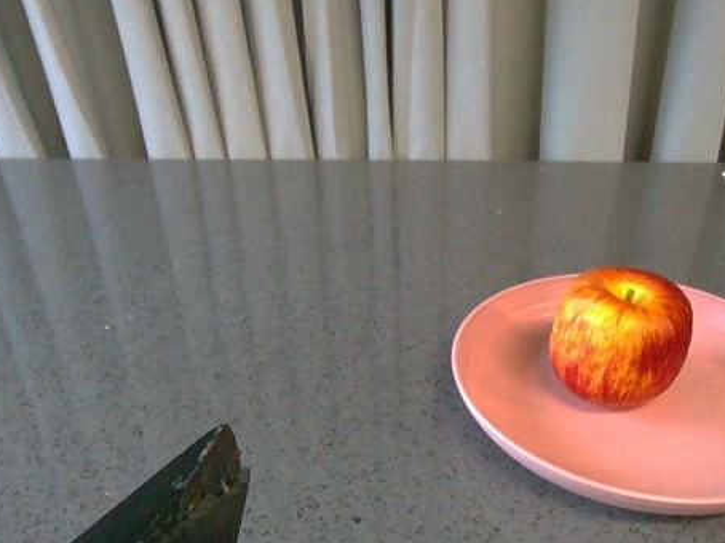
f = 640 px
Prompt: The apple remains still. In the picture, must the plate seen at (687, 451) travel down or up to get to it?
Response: up

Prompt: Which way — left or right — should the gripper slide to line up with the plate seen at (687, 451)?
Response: right

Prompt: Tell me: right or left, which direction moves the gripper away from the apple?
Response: left

